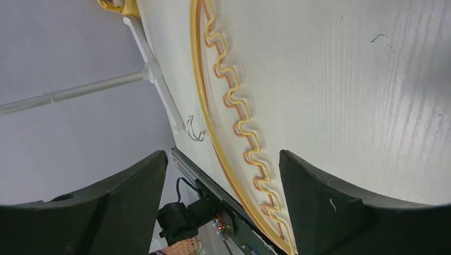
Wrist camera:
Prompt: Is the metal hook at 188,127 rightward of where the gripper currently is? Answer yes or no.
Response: no

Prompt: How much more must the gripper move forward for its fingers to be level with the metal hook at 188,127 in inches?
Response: 11.2

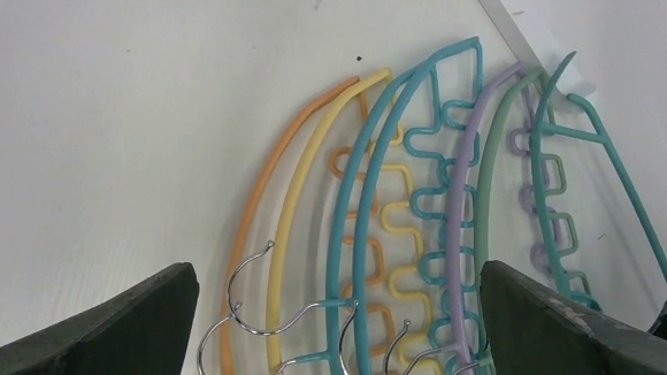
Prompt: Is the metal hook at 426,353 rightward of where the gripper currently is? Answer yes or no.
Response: yes

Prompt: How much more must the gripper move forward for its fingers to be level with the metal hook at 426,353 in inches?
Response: 2.4

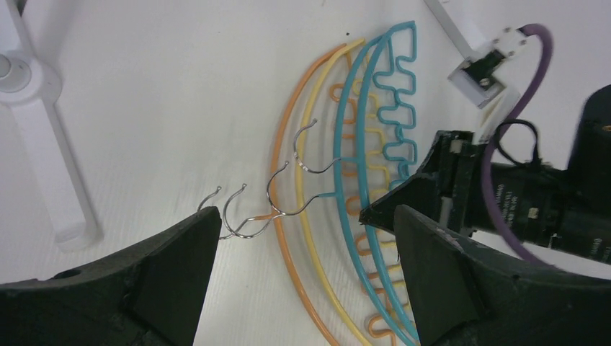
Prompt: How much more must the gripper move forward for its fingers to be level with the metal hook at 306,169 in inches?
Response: 6.3

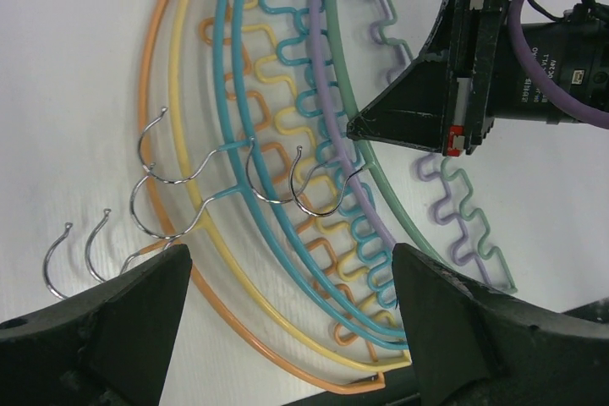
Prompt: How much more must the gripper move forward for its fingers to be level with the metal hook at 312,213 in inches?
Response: 4.7

